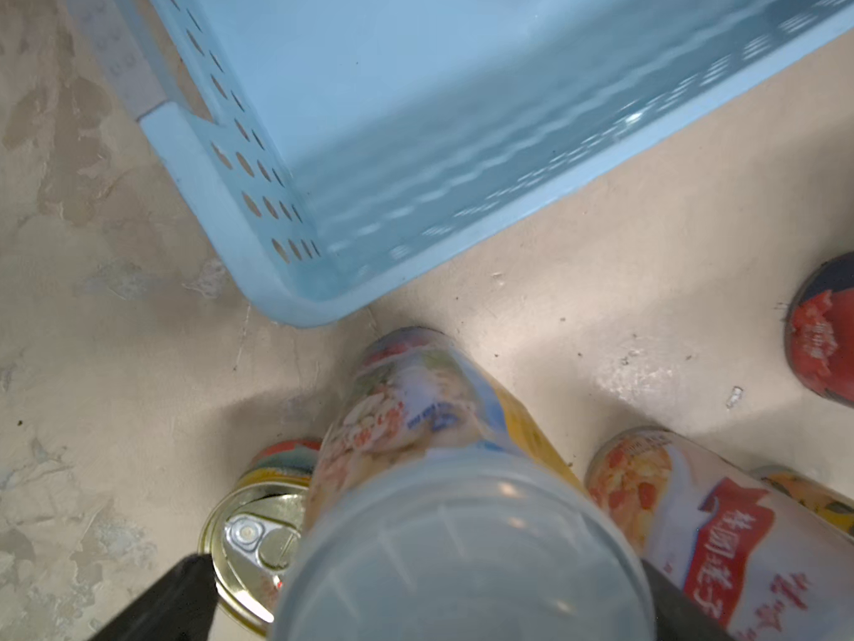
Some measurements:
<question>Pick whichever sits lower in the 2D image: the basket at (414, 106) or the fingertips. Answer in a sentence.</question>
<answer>The fingertips are lower in the 2D image.</answer>
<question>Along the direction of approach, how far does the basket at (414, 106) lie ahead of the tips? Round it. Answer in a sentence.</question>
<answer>Projected onto the approach axis, the distance from the fingertips to the basket comes to 6 inches.</answer>
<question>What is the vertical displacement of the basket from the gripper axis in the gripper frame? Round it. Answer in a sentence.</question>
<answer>Aligning the fingers with the basket, as seen in the wrist camera, takes a vertical move of 4 inches up.</answer>
